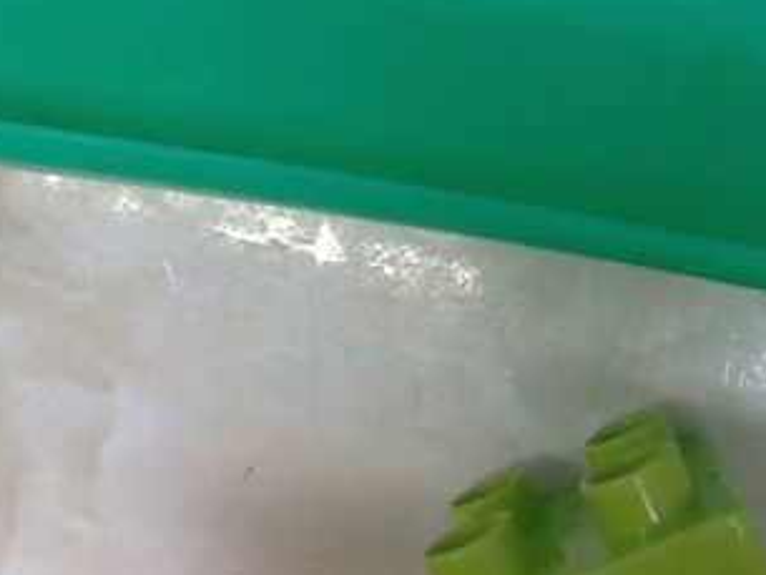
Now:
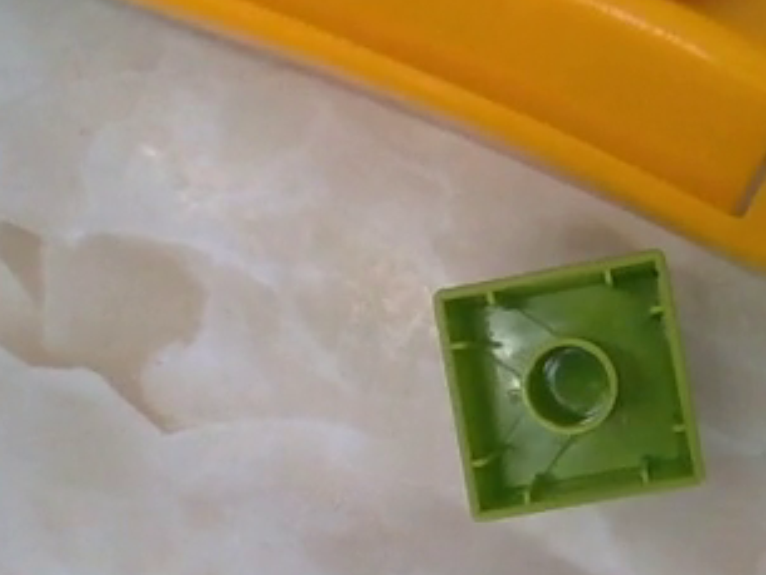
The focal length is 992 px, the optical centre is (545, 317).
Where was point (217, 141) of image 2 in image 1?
out of view
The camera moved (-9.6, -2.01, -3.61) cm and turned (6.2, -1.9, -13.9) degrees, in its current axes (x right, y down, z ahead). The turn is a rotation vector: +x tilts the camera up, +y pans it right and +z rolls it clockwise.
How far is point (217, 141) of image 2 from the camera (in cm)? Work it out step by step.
In image 1: out of view, so can't triangulate
Depth by eye ≈ 16.3 cm
